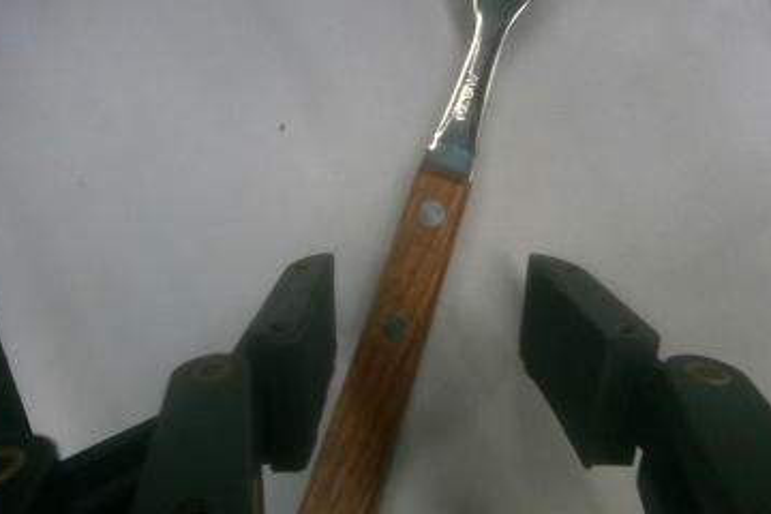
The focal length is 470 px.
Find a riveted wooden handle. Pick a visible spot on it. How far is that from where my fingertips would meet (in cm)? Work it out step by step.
Where the fingertips would meet: pixel (423, 284), depth ≈ 11.2 cm
Riveted wooden handle: pixel (358, 444), depth ≈ 10.2 cm
Forward = object depth - fingertip depth = 10.2 - 11.2 = -1.0 cm
Right of the fingertips ≈ -1.5 cm
Down from the fingertips ≈ 3.4 cm
Straight-line distance = √(forward² + right² + down²) = √((-1.0)² + (-1.5)² + 3.4²) = 3.8 cm
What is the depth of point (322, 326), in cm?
8.4
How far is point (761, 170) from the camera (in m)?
0.11
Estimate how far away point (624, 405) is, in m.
0.07
